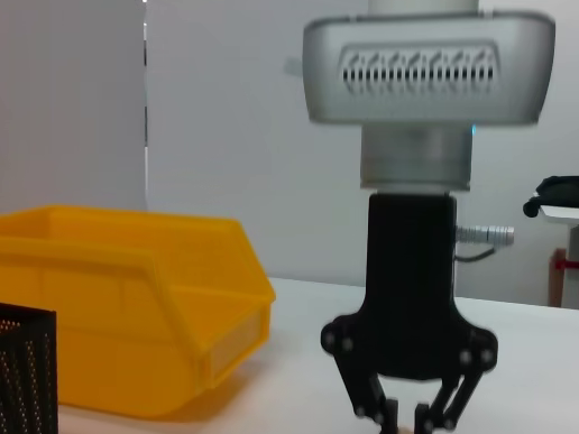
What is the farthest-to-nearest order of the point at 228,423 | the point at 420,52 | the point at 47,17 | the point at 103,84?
1. the point at 103,84
2. the point at 47,17
3. the point at 228,423
4. the point at 420,52

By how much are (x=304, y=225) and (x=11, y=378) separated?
1.774 ft

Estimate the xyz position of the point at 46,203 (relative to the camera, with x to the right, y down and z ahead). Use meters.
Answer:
(-0.241, -0.013, 0.681)

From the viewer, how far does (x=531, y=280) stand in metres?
2.362

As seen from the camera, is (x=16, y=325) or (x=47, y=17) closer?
(x=16, y=325)

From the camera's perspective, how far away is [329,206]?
0.818 metres

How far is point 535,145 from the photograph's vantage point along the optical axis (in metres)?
2.289

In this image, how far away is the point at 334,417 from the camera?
18.55 inches

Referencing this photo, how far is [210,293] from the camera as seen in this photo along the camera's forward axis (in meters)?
0.553

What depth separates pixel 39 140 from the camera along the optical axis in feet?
2.180

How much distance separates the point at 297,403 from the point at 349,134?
1.272ft

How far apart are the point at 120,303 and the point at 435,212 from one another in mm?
220

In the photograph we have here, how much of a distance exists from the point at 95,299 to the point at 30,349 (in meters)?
0.119

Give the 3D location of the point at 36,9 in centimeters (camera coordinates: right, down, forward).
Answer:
(-23.7, -19.5, 64.5)

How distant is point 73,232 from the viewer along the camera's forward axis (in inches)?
22.83

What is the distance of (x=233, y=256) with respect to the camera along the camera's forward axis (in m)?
0.543

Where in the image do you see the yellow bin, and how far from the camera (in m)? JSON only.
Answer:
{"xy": [129, 310], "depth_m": 0.433}
